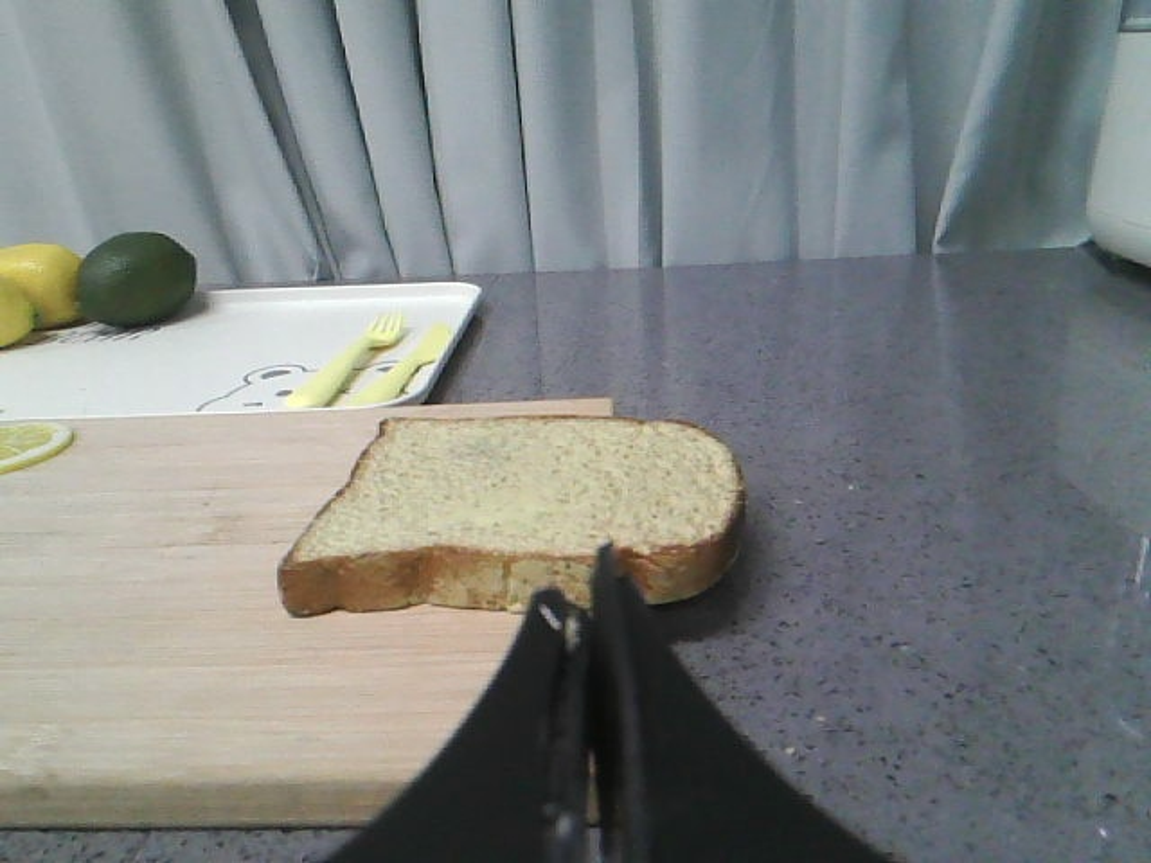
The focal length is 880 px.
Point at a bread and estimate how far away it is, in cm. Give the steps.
Position in the image: (542, 506)
Endpoints: (313, 518), (745, 506)
Apparent span = √((745 − 313)² + (518 − 506)²) = 432 px
Real span ≈ 14.1 cm
Depth = focal length × real span ÷ apparent span = 880 × 14.1 ÷ 432 = 28.7 cm
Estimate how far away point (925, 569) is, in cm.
30.5
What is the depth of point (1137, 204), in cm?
57.4
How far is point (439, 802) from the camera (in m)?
0.068
